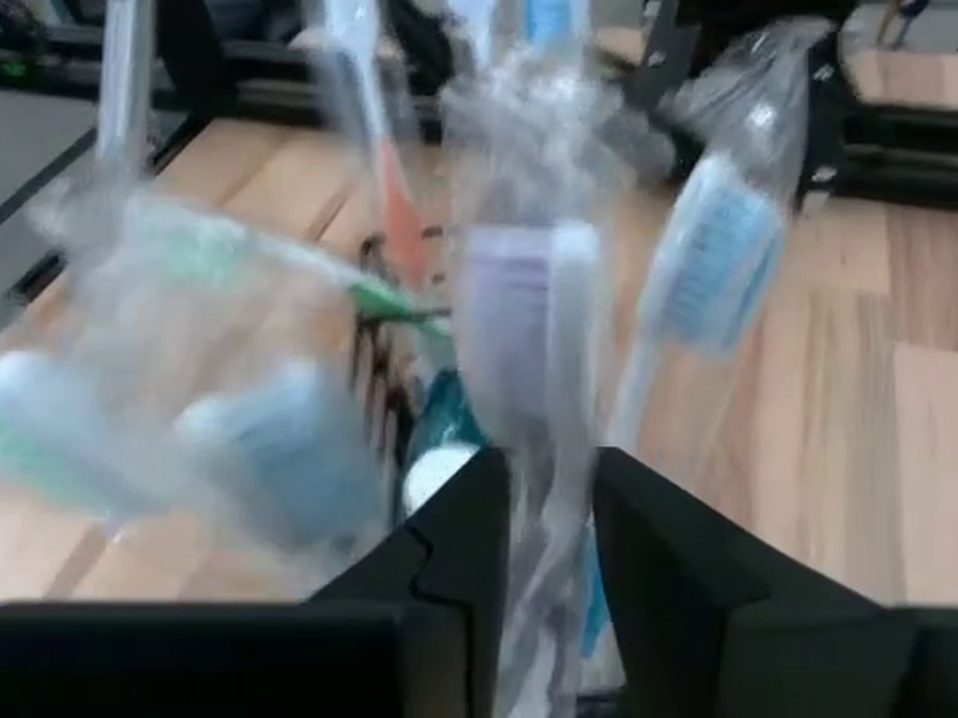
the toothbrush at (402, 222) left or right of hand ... left
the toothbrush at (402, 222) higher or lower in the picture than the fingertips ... higher
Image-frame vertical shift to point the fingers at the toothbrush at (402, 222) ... up
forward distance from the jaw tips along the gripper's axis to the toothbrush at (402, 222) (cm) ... 12
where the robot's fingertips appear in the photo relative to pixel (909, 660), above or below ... above
